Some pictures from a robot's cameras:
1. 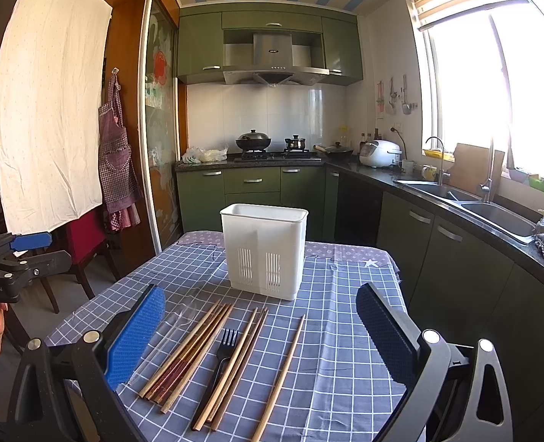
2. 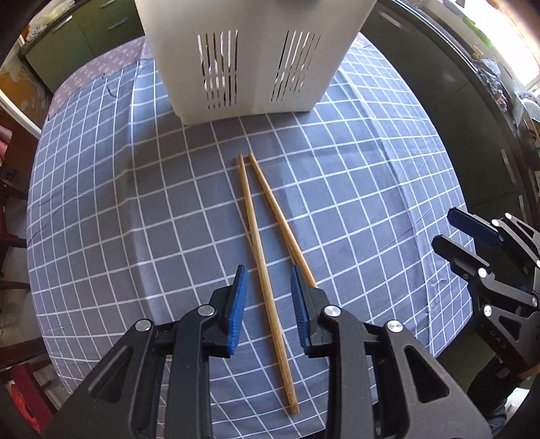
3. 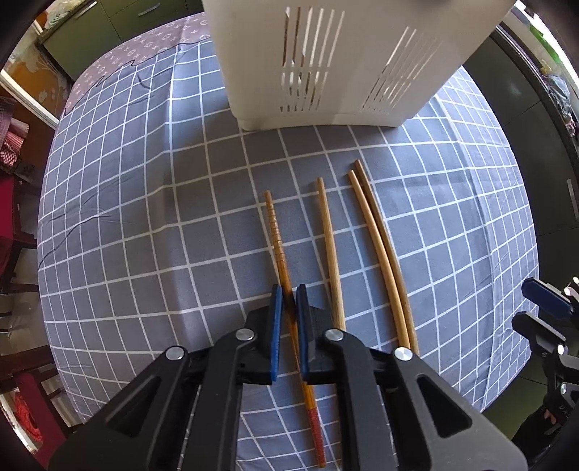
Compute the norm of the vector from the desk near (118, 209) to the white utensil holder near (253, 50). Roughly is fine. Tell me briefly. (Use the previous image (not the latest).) Roughly 160 mm in a straight line.
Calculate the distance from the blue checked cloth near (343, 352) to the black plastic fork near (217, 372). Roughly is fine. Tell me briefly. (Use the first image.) Somewhere around 175 mm.
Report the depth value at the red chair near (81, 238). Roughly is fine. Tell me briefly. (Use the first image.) Roughly 1033 mm from the viewpoint.
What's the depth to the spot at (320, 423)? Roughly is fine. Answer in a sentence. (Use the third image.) The camera is 116 mm from the spot at (320, 423).
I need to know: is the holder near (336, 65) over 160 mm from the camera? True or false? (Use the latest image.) False
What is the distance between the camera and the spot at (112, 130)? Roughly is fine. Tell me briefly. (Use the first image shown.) Looks like 1072 mm.
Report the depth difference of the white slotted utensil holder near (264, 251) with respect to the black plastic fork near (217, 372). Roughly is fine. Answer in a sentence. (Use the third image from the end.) The white slotted utensil holder near (264, 251) is 131 mm farther back.
